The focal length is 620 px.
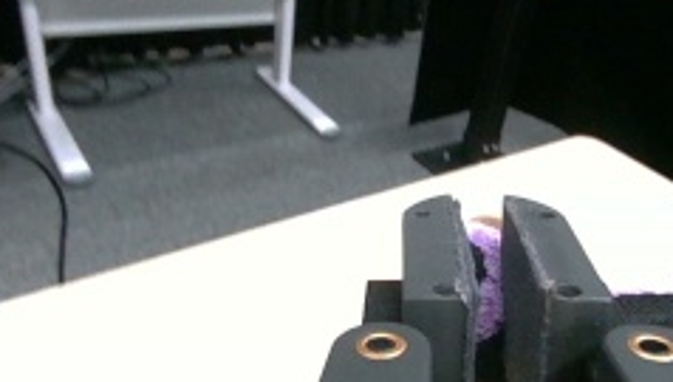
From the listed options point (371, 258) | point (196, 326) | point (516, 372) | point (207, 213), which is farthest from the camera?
point (207, 213)

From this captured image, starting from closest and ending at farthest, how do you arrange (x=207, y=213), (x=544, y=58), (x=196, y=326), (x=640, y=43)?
(x=196, y=326)
(x=640, y=43)
(x=544, y=58)
(x=207, y=213)

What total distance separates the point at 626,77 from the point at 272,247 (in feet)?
2.825

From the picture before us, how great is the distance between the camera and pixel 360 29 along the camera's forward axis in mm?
2853

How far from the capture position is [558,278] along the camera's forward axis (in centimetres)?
7.7

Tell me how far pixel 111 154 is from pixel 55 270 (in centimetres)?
49.8

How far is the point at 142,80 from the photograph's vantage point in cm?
231.1

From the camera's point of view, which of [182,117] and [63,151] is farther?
[182,117]

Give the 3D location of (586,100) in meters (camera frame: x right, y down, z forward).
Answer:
(0.500, -0.182, 1.175)

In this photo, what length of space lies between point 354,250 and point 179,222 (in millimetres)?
1246

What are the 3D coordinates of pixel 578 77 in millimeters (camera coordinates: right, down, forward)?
(490, -230, 1195)

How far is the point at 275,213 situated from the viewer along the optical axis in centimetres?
170.6

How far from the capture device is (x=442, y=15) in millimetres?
1654

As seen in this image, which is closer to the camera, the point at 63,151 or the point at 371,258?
the point at 371,258

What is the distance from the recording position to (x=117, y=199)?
5.598 ft

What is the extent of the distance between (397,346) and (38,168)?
1.917 m

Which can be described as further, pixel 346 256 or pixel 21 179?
pixel 21 179

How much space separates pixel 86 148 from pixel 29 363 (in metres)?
1.639

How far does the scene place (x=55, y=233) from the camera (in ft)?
5.183

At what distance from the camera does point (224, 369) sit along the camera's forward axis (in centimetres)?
37.3

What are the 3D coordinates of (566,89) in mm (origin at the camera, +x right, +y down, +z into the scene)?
(481, -214, 1234)

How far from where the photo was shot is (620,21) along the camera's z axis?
106.2 centimetres

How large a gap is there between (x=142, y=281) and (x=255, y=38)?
233.7 cm
